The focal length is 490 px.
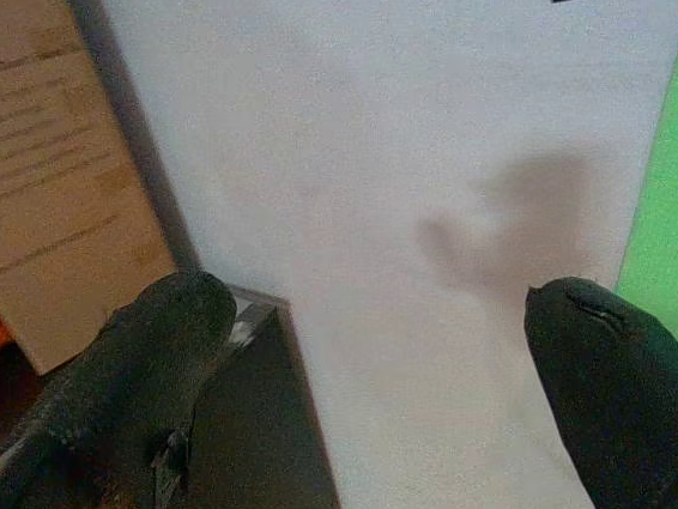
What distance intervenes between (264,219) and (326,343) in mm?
175

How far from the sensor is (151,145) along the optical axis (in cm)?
53.9

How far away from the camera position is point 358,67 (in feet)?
1.198

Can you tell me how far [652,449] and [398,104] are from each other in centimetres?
32.9

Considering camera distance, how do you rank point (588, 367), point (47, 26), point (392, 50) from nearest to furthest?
point (588, 367), point (392, 50), point (47, 26)

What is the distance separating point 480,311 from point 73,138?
0.401 m

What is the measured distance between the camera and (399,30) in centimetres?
33.4

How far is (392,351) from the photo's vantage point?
539 millimetres

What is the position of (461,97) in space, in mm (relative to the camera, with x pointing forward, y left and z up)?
(339, -84, 108)

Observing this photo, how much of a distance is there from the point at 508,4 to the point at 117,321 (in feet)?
0.983

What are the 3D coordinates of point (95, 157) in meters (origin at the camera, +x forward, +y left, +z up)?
(0.461, 0.230, 0.091)

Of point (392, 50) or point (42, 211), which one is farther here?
point (42, 211)

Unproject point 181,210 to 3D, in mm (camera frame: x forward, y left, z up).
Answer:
(580, 187, 52)

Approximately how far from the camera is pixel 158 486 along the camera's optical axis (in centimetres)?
7.0

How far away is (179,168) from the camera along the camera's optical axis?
53.8 centimetres

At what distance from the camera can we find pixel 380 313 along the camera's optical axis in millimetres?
512

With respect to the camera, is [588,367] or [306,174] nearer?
[588,367]

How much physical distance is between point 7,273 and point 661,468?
50.9 centimetres

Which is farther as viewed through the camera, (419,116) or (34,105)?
(34,105)

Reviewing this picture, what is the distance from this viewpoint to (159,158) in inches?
21.43

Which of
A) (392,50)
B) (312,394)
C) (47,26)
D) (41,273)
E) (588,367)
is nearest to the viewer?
(588,367)

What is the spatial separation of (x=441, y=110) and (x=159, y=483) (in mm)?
328

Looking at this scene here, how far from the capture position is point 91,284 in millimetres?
498
